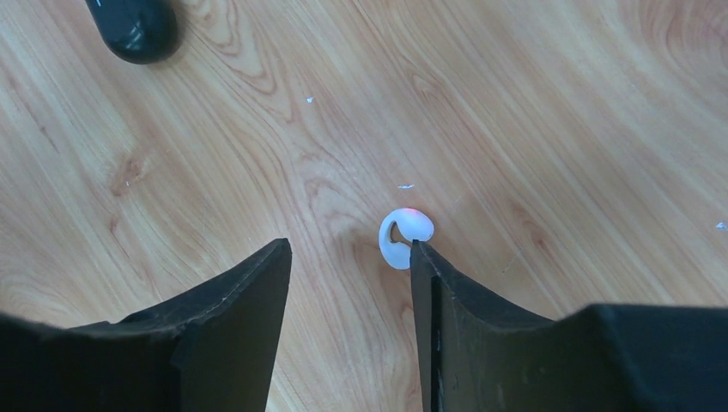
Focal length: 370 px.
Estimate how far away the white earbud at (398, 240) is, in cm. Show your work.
Real span ≈ 2.9 cm
Edge pixels: (384, 259), (420, 211)
Span in pixels = √((420 - 384)² + (259 - 211)²) = 60 px
Depth = focal length · real span / span in pixels = 370 · 2.9 / 60 = 17.9 cm
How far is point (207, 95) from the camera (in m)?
0.197
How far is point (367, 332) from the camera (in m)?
0.182
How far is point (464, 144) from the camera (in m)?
0.167
